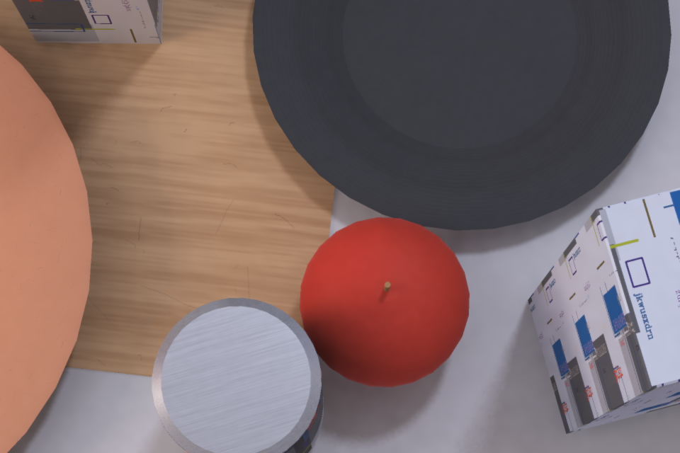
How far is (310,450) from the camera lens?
0.716 meters

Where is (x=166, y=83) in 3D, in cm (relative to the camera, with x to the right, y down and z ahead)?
(-8.4, -6.9, 75.2)

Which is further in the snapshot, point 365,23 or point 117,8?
point 365,23

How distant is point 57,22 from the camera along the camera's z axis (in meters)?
0.726

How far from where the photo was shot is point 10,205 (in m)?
0.729

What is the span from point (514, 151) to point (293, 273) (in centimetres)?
12.0

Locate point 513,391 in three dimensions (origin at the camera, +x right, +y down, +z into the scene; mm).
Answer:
(81, 77, 722)

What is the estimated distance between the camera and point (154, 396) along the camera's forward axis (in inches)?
23.72

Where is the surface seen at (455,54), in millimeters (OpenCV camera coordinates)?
(56, -83, 752)

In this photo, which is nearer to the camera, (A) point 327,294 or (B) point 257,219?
(A) point 327,294

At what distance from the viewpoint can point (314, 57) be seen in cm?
74.5

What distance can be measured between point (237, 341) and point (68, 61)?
0.217 m

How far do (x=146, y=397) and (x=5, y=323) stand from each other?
0.241 feet

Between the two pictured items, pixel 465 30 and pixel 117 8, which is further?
pixel 465 30

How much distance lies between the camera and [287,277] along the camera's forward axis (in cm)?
73.3

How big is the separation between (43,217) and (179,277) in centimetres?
6.9

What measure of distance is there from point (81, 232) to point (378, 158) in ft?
0.469

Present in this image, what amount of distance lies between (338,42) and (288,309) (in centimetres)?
13.2

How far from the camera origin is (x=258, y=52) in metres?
0.737

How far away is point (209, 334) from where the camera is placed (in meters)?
0.604

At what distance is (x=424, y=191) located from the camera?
0.728m
